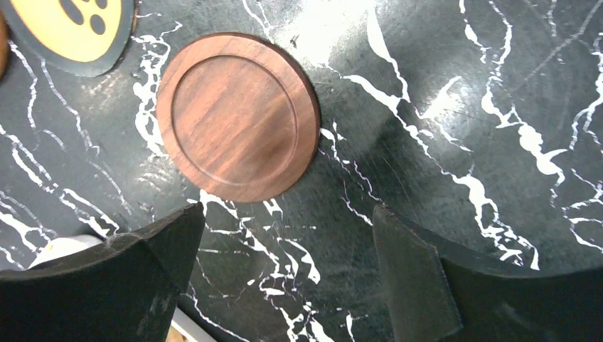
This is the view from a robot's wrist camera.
how much further back is point <150, 92> compared to point <175, 272>
I need it in mm.
54 mm.
how much further back is point <147, 148> compared to point <388, 139>
I need it in mm.
28 mm.
Is the dark brown coaster seen at <238, 116> more distant from the camera than 300 mm? Yes or no?
No.
Find the depth of point <555, 233>. I need it in mm.
159 mm.
